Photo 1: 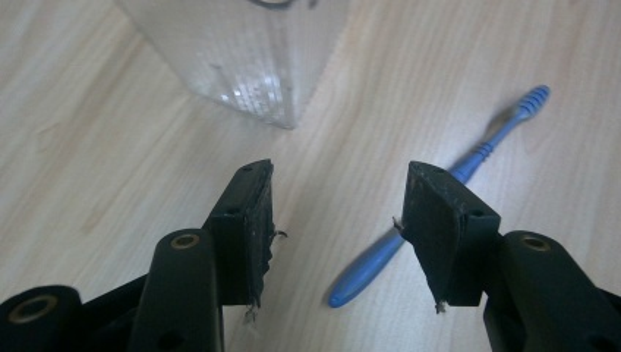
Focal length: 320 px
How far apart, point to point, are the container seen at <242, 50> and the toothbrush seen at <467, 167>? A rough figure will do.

As the crow flies, the container seen at <242, 50> to the toothbrush seen at <467, 167> is 14 cm.

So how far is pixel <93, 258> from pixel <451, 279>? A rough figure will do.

A string stretched from pixel <93, 258> to pixel <451, 279> would measure 19 cm.

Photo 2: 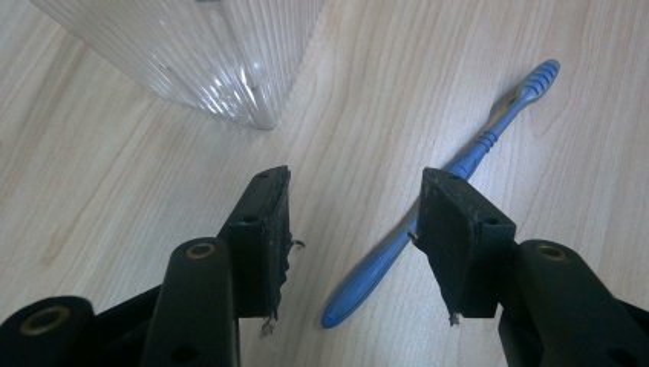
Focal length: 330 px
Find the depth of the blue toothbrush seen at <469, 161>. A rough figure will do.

From the look of it, the blue toothbrush seen at <469, 161> is 17 cm from the camera.

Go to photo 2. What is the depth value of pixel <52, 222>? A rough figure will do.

Pixel <52, 222> has a depth from the camera of 18 cm.

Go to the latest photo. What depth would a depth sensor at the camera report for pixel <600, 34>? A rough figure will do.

Pixel <600, 34> sits 20 cm from the camera.

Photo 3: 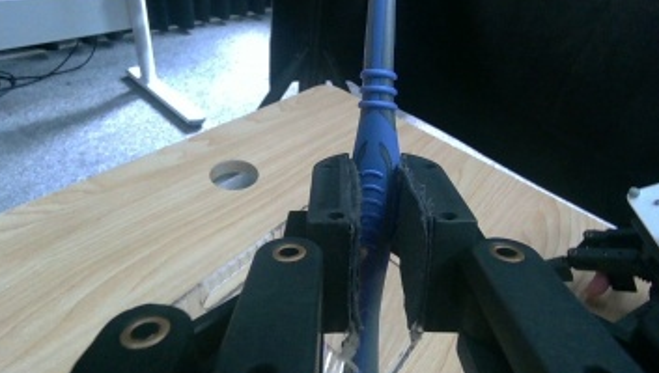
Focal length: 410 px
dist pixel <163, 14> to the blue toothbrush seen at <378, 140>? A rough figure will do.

The vector from pixel <163, 14> to the blue toothbrush seen at <378, 140> has a length of 246 cm.

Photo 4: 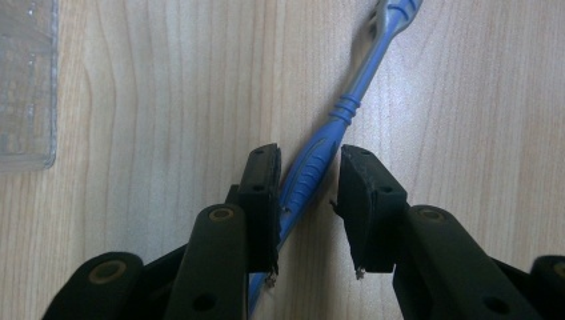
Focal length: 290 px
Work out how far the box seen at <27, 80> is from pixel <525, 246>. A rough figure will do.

In the real scene, the box seen at <27, 80> and pixel <525, 246> are separated by 20 cm, point to point.

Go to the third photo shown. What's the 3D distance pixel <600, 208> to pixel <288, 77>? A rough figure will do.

Pixel <288, 77> lies at a distance from pixel <600, 208> of about 106 cm.

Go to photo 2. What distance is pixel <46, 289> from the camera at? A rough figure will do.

Along the camera's viewing axis, pixel <46, 289> is 17 cm out.

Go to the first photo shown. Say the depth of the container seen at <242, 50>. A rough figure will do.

Looking through the camera, the container seen at <242, 50> is about 13 cm away.

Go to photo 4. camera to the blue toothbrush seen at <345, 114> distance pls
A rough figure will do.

The z-distance from the camera to the blue toothbrush seen at <345, 114> is 11 cm.

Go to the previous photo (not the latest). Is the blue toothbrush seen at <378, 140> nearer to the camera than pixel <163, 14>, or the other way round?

Checking pixel <163, 14> against the blue toothbrush seen at <378, 140>, the one with less depth is the blue toothbrush seen at <378, 140>.

